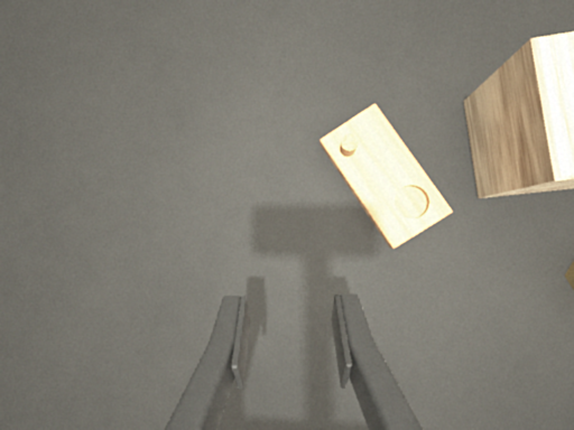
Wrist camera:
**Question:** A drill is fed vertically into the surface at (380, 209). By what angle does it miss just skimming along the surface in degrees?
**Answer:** Approx. 90 degrees.

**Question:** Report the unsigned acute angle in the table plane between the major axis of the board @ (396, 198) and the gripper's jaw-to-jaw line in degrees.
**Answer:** Approx. 58 degrees.

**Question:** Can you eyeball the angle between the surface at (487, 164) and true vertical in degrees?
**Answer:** Approx. 0 degrees.

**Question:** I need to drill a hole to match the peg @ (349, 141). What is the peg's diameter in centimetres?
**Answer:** Approx. 1 cm.

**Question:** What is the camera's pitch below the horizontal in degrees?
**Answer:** Approx. 82 degrees.

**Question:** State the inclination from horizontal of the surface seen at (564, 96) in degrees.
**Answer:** Approx. 0 degrees.

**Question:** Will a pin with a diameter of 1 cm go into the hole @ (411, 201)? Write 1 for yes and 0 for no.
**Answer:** 1

